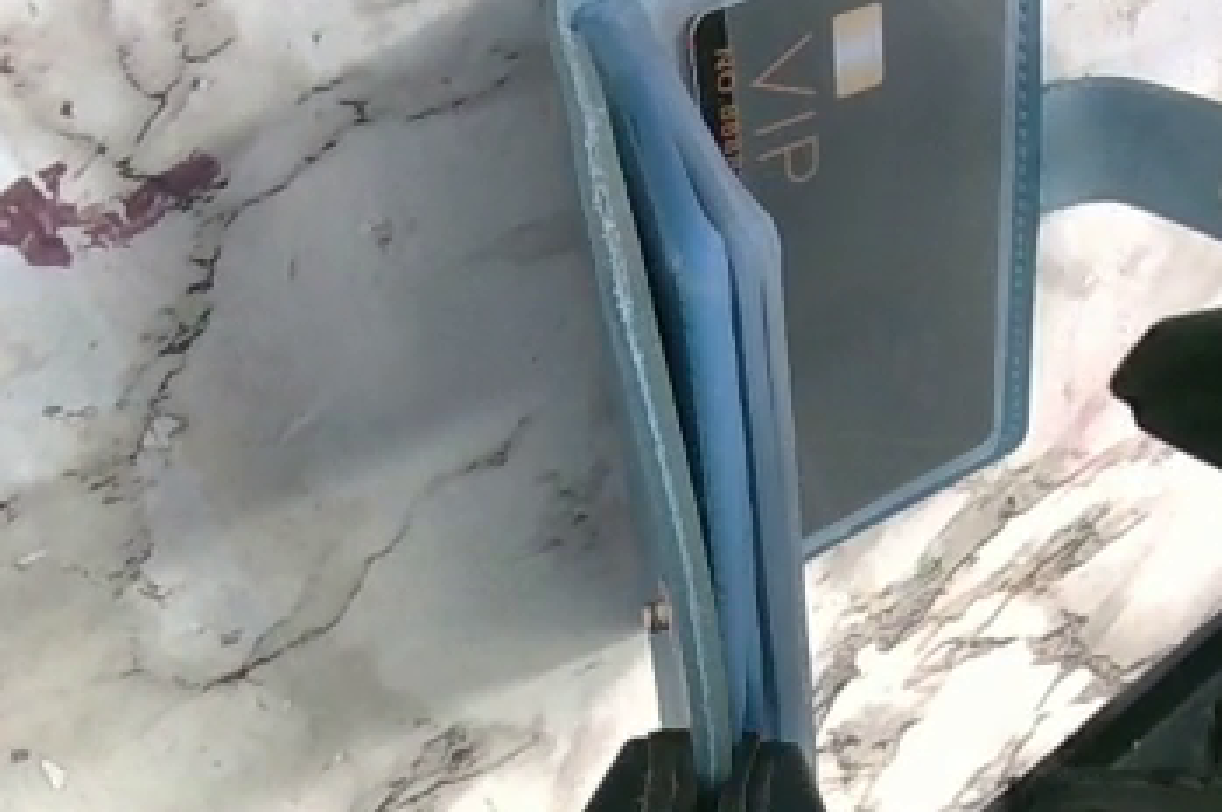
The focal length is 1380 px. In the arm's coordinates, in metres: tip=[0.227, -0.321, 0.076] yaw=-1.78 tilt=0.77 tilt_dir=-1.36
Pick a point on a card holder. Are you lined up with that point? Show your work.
Card holder: at (821, 141)
Where the gripper would land if lowered straight down: (438, 551)
Gap right in the image ≈ 0.058 m
Gap up in the image ≈ 0.047 m
Image right, in the arm's axes = (cos(yaw), sin(yaw)) = (cos(-1.78), sin(-1.78)) = (-0.208, -0.978)
Image up, in the arm's axes = (-sin(yaw), cos(yaw)) = (0.978, -0.208)
Move = gap right · image right + gap up · image up = 0.058 · (-0.208, -0.978) + 0.047 · (0.978, -0.208) = (0.034, -0.067) m
Target = tip + move = (0.227, -0.321) + (0.034, -0.067) = (0.261, -0.388) m
Length of the move = √(0.034² + (-0.067)²) = 0.075 m
Lined up (within 0.02 m)? 0.075 ≥ 0.02, so no
